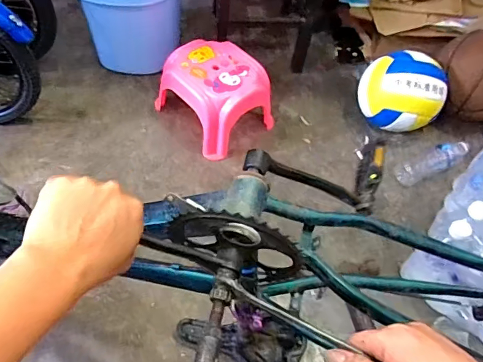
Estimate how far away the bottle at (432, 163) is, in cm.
109.6
